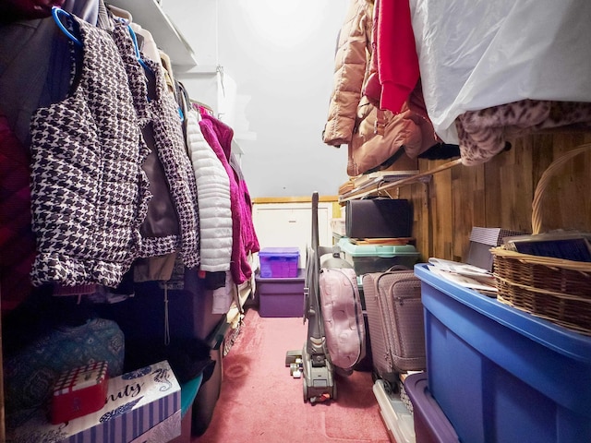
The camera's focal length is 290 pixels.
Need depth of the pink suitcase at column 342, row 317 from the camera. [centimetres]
140.4 cm
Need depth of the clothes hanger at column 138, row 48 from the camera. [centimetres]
94.6 cm
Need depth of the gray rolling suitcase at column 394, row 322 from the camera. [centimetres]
128.8 cm
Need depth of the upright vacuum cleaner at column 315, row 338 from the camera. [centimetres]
152.8 cm
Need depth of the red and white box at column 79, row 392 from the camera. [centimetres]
80.6 cm
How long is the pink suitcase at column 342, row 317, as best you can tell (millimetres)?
517 mm
